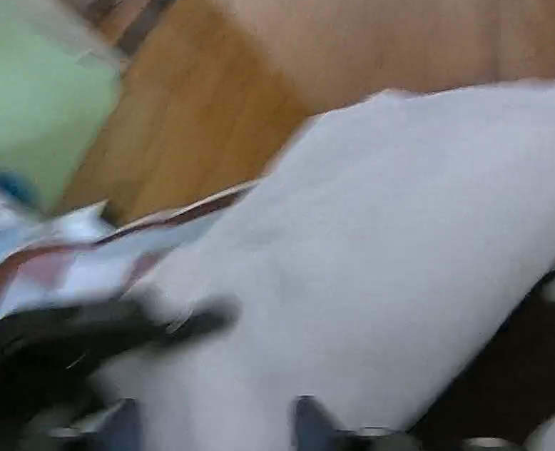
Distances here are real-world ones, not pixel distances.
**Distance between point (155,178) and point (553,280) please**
0.518 m

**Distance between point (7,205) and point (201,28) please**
0.485 m

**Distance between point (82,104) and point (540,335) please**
0.905 m

